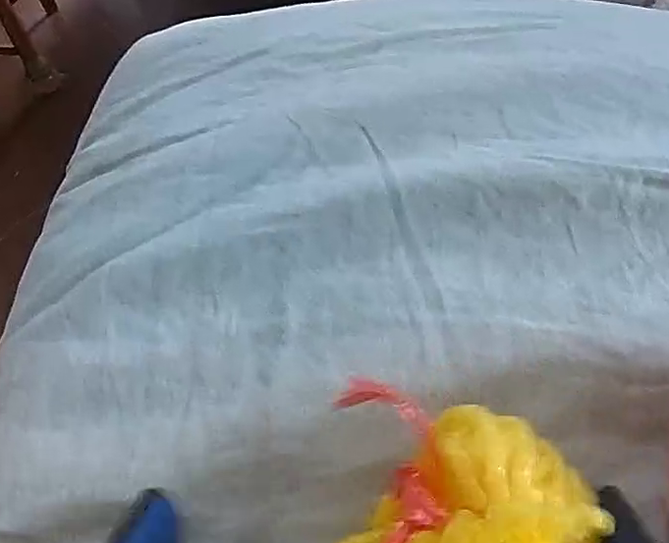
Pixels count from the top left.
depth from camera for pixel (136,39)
About 115.9 cm.
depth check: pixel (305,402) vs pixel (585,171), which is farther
Pixel (585,171).
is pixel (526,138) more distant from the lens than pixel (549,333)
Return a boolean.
True
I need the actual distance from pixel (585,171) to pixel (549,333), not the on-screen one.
About 5.0 cm.
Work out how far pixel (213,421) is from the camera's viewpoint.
About 12.9 cm.
